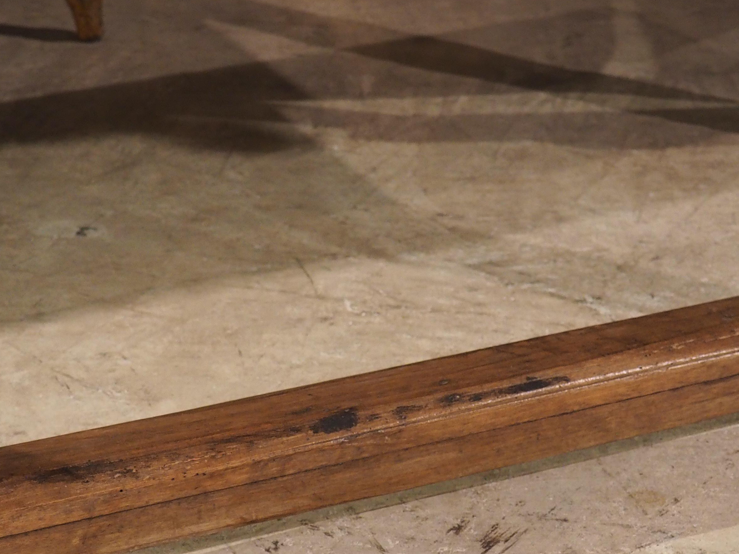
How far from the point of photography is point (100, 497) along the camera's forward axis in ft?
3.83

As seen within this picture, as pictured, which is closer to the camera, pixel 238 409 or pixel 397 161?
pixel 238 409

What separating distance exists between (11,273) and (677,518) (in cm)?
85

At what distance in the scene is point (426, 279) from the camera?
1.69 m

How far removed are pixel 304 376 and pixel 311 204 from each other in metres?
0.43

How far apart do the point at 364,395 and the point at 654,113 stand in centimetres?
103

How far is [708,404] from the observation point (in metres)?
1.33

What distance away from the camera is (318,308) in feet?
5.38

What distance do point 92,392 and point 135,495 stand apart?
34cm

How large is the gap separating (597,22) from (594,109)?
39cm

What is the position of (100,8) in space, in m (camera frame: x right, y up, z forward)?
(-0.44, 0.44, 2.47)

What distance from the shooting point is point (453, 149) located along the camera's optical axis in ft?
6.70

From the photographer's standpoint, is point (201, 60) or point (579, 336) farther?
point (201, 60)

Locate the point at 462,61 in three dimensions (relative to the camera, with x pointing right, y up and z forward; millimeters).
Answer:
(145, 337, 2351)

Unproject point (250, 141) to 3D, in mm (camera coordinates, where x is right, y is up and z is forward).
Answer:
(-166, 187, 2083)

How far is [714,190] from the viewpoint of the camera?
1.89 metres

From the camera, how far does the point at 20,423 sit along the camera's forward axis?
57.0 inches

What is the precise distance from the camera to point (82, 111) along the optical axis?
2.20 m

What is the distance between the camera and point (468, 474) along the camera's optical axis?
1.30 metres

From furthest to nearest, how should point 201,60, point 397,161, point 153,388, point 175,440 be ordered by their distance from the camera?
point 201,60 > point 397,161 > point 153,388 > point 175,440

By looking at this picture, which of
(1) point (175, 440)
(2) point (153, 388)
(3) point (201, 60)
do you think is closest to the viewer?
(1) point (175, 440)

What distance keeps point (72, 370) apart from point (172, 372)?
0.10 m

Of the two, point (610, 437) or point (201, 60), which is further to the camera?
point (201, 60)
